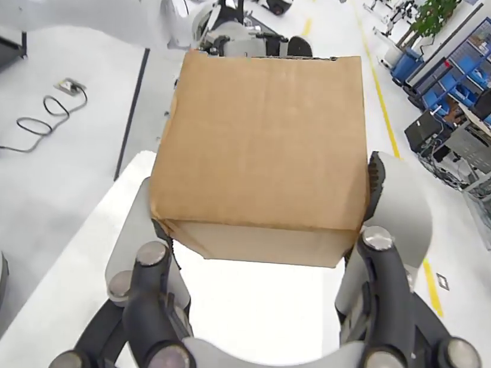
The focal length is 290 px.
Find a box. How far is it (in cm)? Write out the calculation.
Position in the image: (261, 170)
Edges: (157, 156), (367, 162)
Size in the image = √((367 - 157)² + (162 - 156)²) = 210 px
True size ≈ 7.8 cm
Distance from the camera = focal length × true size / size in the image = 290 × 7.8 / 210 = 10.8 cm
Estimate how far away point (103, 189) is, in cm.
137.2
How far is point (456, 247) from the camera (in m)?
2.677
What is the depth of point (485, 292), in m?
2.475
